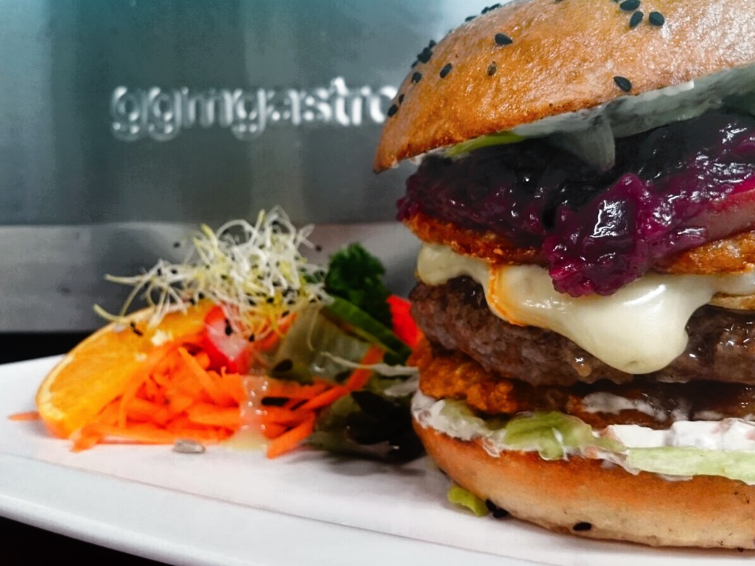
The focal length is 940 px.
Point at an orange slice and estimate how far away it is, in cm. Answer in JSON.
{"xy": [105, 369], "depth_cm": 26.2}
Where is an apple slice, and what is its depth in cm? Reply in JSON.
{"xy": [754, 204], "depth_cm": 16.9}
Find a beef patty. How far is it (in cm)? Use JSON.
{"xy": [599, 407], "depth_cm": 18.2}
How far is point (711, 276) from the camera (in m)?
0.17
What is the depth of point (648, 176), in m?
0.17
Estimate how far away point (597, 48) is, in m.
0.17
